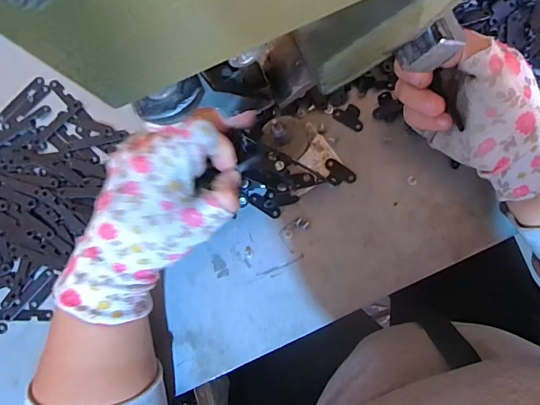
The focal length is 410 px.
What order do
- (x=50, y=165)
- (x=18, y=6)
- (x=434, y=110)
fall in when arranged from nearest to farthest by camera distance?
1. (x=18, y=6)
2. (x=434, y=110)
3. (x=50, y=165)

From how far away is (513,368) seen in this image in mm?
284

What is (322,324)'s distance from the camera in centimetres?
32.7

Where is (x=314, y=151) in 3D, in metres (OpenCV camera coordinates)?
(0.039, -0.044, 0.346)

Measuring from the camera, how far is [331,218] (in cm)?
33.8

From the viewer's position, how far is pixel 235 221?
349 millimetres

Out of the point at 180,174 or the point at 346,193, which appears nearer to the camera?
the point at 180,174

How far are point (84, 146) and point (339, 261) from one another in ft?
0.79

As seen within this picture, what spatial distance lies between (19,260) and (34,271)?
1.6 centimetres

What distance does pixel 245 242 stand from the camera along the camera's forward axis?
0.35 m

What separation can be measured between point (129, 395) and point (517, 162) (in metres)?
0.31

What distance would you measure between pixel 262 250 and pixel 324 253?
53 millimetres

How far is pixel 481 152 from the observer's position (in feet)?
0.88

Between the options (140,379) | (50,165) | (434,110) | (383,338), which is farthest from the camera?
(383,338)

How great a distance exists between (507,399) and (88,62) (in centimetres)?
30.3

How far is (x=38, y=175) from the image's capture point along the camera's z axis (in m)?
0.38

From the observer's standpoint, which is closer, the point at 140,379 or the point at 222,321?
the point at 140,379

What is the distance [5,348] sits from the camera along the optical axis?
0.37 m

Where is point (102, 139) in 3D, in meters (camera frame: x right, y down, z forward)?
(-0.142, -0.054, 0.380)

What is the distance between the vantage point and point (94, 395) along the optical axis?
0.28 metres

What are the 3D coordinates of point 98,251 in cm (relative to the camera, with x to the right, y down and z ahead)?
(-10.6, 3.1, 27.5)

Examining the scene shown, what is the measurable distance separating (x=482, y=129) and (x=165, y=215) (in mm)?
215

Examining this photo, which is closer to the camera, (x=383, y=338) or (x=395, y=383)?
(x=395, y=383)
